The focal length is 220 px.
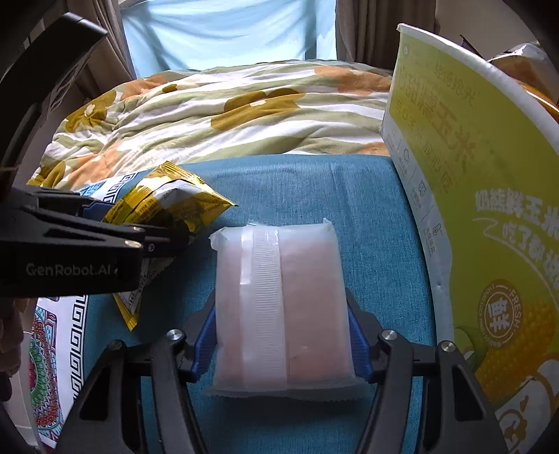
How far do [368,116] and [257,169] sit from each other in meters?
0.473

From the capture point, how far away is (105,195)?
7.14 inches

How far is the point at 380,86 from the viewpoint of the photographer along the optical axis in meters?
0.570

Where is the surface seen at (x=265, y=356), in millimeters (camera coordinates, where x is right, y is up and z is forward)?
(-6, -51, 83)

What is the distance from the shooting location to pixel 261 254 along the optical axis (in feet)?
0.344

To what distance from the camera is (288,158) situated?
0.181 meters

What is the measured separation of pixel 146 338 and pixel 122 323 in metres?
0.030

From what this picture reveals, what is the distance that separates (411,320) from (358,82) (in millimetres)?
772

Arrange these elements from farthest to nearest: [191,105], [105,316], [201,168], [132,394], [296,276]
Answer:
[191,105]
[201,168]
[105,316]
[296,276]
[132,394]

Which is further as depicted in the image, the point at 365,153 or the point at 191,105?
the point at 191,105

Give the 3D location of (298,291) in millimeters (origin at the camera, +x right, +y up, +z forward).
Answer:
(8, -24, 96)

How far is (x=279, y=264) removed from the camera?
102mm

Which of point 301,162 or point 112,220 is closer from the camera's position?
point 112,220

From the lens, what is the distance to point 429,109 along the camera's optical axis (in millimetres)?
114

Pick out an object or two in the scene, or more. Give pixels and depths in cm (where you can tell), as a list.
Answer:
- green-and-white box [482, 196]
- pale wrapped snack [280, 304]: 9.4 cm
- blue cloth [314, 189]: 16.4 cm

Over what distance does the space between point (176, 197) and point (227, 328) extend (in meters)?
0.082

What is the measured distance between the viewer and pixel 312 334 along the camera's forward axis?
0.288ft

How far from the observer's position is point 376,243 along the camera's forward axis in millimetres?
139
